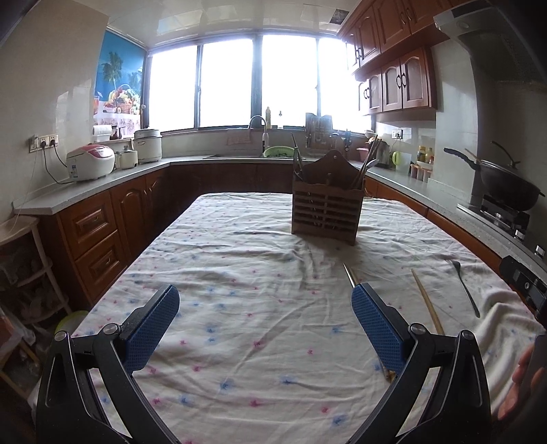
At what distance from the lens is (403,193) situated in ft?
2.667

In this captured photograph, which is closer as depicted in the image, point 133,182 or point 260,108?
point 133,182

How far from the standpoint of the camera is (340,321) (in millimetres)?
228

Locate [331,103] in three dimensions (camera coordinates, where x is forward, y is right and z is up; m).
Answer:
(1.947, 0.739, 1.318)

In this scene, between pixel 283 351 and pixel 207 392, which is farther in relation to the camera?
pixel 283 351

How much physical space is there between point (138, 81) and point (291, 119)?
1848 millimetres

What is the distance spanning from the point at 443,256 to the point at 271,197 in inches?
21.57

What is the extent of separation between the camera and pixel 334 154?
42.9 cm

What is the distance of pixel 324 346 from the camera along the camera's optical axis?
0.640ft

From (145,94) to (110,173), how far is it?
1.487 m

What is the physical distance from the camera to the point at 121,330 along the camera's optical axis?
0.200ft

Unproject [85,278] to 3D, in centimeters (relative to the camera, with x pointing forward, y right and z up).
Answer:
(70.0, -82.5, -25.3)

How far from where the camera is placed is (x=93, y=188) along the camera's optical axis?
760 millimetres

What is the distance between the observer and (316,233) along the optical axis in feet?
1.453

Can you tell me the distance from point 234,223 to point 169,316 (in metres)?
0.421

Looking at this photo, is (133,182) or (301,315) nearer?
(301,315)

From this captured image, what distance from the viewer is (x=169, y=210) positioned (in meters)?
1.621

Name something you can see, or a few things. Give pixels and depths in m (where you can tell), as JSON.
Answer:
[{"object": "green colander", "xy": [279, 152]}, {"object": "rice cooker", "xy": [91, 166], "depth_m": 0.881}, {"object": "fork", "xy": [465, 287]}, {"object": "wooden utensil holder", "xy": [325, 210], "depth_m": 0.415}, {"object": "black wok", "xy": [506, 184]}, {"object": "cloth-covered table", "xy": [239, 273], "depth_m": 0.320}]
